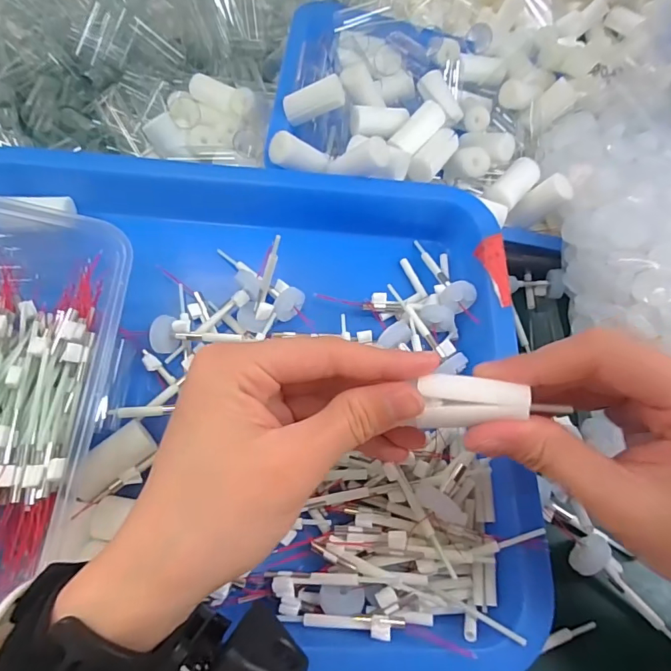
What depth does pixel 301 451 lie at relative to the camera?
0.15 meters

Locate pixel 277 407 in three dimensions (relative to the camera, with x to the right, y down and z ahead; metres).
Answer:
(-0.024, 0.029, 0.187)

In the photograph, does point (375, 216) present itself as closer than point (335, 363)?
No

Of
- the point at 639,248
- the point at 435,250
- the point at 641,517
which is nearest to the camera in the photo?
the point at 641,517

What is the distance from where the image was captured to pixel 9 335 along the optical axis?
0.21 metres

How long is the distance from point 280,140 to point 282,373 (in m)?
0.19

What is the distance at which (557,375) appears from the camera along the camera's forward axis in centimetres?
15.9

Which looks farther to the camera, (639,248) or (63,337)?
(639,248)

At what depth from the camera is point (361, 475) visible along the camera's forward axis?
238 mm

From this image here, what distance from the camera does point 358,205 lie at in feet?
0.99

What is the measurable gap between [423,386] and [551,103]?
0.31 meters

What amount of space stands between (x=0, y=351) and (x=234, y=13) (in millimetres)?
362

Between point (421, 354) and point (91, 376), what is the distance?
154mm

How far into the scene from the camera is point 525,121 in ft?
1.17

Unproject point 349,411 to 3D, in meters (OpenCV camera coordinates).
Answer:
(0.005, 0.027, 0.164)

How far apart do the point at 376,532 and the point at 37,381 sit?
172 millimetres

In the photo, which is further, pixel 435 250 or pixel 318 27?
pixel 318 27

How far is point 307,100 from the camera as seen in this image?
0.32 metres

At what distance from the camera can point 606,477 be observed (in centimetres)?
15.4

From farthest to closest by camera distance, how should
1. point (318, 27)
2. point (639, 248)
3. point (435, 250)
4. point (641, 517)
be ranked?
point (318, 27) > point (435, 250) > point (639, 248) > point (641, 517)

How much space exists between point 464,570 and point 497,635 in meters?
0.03

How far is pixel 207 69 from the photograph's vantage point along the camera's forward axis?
40.8 centimetres

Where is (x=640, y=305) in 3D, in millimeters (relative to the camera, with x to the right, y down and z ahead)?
(171, -17, 256)
